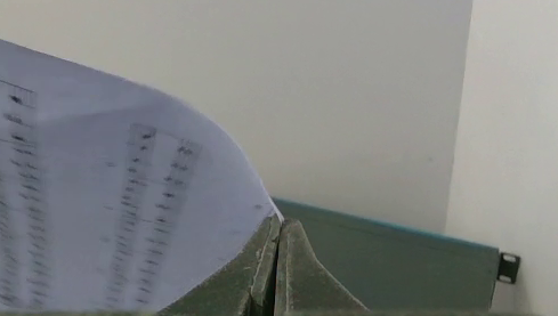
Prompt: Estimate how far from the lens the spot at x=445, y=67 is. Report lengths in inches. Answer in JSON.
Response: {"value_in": 25}

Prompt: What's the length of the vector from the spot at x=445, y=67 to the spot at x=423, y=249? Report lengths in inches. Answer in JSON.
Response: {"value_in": 10}

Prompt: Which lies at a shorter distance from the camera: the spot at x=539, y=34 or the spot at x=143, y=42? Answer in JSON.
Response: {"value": "spot at x=539, y=34"}

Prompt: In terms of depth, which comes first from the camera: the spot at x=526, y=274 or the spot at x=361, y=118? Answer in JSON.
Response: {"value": "spot at x=526, y=274"}

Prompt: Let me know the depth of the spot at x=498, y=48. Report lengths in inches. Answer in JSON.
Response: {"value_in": 21}

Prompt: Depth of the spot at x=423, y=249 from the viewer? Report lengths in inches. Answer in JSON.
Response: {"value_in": 20}

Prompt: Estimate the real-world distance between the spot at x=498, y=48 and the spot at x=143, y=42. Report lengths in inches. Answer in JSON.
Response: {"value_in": 17}

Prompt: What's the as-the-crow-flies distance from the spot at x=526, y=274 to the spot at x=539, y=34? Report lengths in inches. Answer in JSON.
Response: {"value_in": 9}

